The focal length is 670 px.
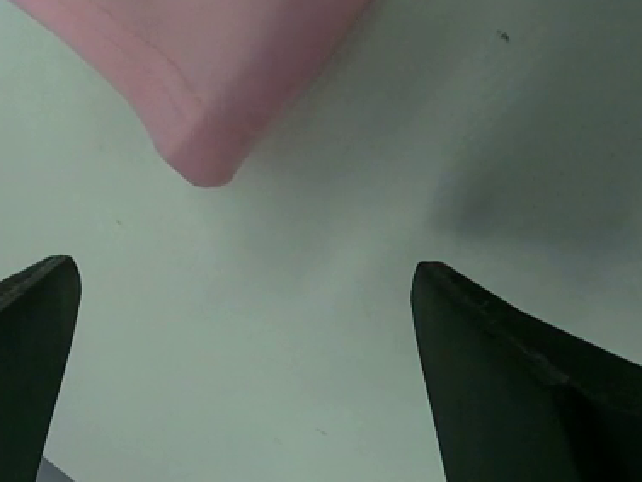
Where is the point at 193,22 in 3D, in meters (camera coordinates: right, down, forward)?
(-0.030, -0.051, 0.152)

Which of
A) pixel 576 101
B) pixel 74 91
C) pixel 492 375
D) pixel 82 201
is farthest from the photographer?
pixel 82 201

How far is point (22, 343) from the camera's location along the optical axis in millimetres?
117

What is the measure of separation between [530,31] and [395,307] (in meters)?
0.085

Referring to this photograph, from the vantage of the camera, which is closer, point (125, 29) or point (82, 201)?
point (125, 29)

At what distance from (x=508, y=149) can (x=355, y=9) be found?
0.142 ft

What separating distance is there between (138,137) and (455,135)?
3.50 inches

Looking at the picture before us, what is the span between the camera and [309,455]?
0.823 feet

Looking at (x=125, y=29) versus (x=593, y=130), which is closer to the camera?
(x=593, y=130)

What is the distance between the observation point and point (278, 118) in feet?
0.521

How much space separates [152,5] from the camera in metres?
0.153

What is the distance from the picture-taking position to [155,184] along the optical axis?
0.192 m

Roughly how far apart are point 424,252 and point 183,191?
0.071 metres

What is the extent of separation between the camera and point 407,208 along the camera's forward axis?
162mm

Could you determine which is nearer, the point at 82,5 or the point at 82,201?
the point at 82,5

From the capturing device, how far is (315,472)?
0.256 meters

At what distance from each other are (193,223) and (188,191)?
0.038ft

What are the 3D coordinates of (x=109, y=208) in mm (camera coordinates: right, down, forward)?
(-68, -10, 208)

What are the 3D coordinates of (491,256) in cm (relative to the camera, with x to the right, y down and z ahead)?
(4.0, 0.3, 16.2)

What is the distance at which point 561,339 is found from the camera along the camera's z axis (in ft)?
0.333

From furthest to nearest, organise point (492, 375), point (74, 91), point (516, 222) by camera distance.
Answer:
point (74, 91) → point (516, 222) → point (492, 375)

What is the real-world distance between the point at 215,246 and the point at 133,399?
116mm

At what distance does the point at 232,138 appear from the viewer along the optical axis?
165 millimetres
